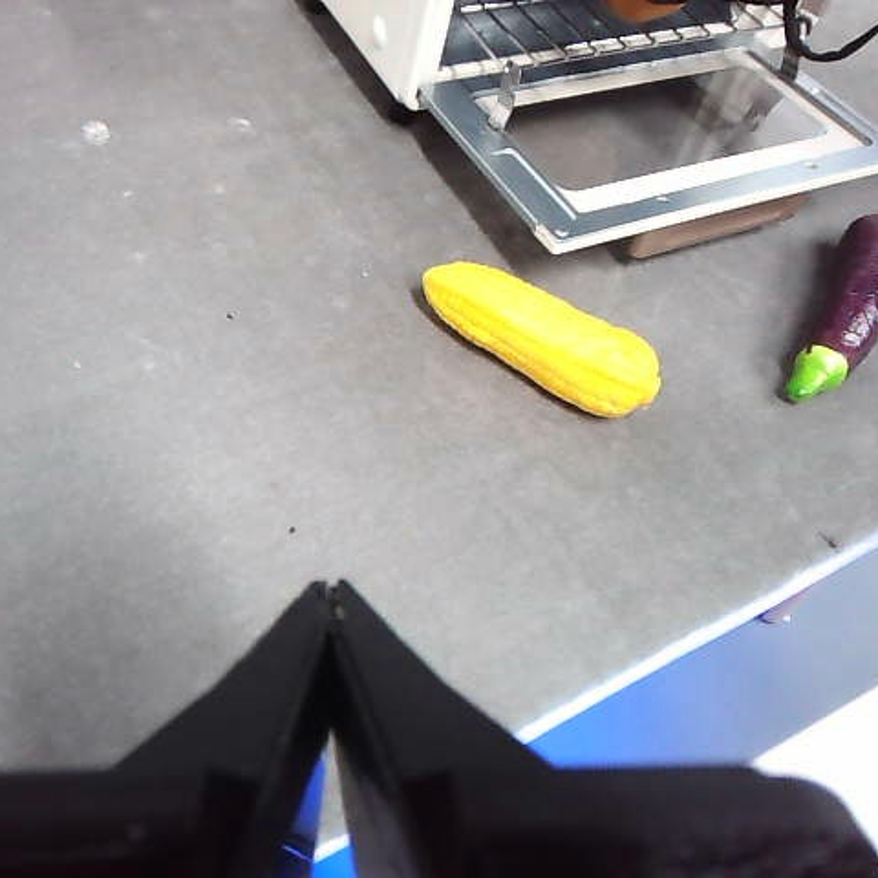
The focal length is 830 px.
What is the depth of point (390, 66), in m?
0.538
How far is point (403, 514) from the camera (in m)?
0.396
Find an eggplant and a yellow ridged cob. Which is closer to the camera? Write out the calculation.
Eggplant: pixel (866, 293), depth ~ 47.7 cm
Yellow ridged cob: pixel (589, 361), depth ~ 41.4 cm
Comparison: 41.4 < 47.7
Answer: yellow ridged cob
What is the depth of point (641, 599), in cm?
38.6
